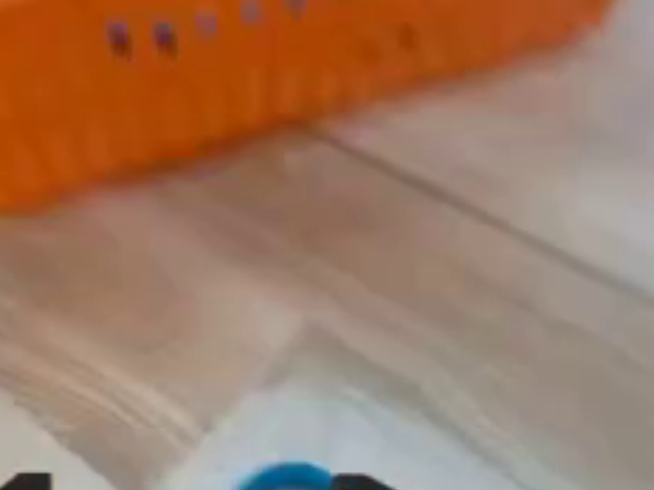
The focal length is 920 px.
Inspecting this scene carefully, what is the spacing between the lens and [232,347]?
0.157m

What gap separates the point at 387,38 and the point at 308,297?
4.6 centimetres

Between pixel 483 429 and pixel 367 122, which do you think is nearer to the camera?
pixel 483 429

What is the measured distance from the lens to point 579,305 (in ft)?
0.534

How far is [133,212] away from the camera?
173mm

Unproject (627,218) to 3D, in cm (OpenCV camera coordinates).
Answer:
(4.9, -0.4, 17.3)

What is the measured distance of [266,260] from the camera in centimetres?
16.7

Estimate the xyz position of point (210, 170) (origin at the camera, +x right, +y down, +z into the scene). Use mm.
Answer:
(-23, -14, 179)

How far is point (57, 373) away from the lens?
15.4 cm

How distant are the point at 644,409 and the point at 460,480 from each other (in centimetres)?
3.0

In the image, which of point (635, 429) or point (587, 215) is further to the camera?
point (587, 215)

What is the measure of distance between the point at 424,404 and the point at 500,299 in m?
0.023

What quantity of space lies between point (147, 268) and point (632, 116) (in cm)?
9.1

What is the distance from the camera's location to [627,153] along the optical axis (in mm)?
181

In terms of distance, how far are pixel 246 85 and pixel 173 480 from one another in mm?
68

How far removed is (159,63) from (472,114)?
66 mm

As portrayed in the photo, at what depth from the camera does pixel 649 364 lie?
0.514 feet

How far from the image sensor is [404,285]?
6.48 inches

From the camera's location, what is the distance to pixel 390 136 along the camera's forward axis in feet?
0.601

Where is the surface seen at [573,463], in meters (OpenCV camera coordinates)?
(0.036, 0.033, 0.147)

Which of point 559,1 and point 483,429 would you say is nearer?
point 483,429
